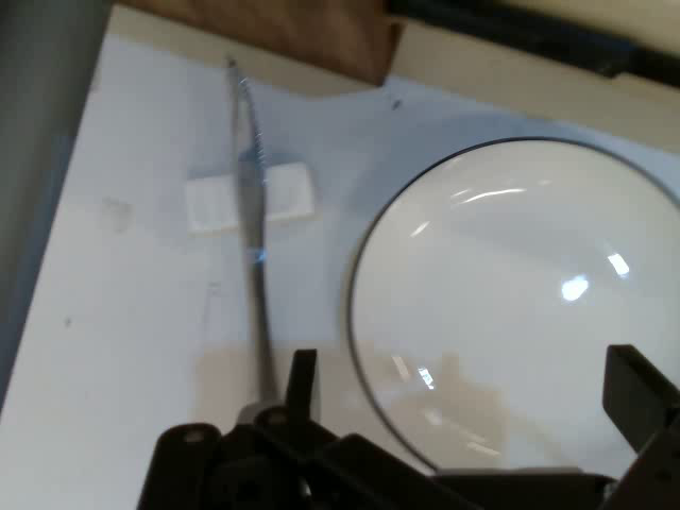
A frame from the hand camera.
Operator: From where this photo was taken, how far away is the spot at x=189, y=227 (millimetres)? Return JSON.
Robot: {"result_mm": 361}
Operator: What's the distance between the spot at x=189, y=227 and the plate near x=510, y=308 (millimetres)? Return JSON.
Robot: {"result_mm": 182}
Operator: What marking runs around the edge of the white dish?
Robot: A thin, dark line runs around its rim.
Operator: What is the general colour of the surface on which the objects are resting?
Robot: The objects are resting on a pale, whitish surface.
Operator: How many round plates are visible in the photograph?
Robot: There is one round plate visible.
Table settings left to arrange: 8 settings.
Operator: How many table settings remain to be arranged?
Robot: There are 8 settings left to arrange.
